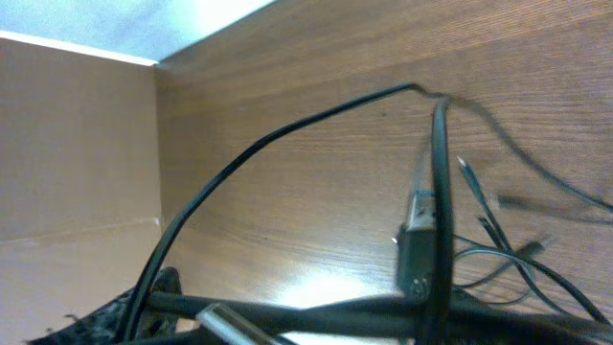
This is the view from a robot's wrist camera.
(1) What's the z-distance of the point at column 539, row 241 from the camera?
Solution: 291mm
(2) i need the depth for the point at column 257, row 71
Solution: 555mm
(3) Let me know the depth of the point at column 562, row 75.
Solution: 274mm
